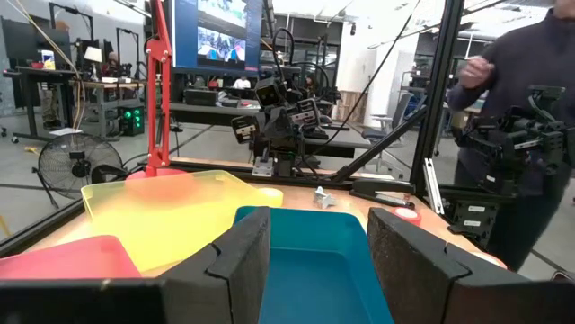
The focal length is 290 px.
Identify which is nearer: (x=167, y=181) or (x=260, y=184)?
(x=167, y=181)

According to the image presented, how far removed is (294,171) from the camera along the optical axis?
2.635 ft

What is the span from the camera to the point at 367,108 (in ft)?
15.47

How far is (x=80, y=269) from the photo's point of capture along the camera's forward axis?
320 millimetres

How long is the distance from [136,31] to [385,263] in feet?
18.34

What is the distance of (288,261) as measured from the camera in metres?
0.44

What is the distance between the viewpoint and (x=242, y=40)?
3.639ft

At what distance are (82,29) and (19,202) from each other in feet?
9.65

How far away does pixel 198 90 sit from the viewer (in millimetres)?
1029

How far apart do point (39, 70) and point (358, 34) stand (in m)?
4.26

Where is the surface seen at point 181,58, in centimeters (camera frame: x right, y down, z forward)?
(-33.0, -32.4, 88.5)

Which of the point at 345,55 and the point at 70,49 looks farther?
the point at 345,55

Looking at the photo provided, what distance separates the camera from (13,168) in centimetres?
271.3

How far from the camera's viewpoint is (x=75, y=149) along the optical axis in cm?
224.2

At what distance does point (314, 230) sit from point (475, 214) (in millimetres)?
586

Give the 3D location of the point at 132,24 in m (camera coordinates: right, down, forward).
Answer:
(-2.477, -2.205, 4.534)

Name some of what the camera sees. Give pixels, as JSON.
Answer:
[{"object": "person", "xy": [530, 67]}]

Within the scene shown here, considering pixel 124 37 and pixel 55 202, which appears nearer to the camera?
pixel 55 202
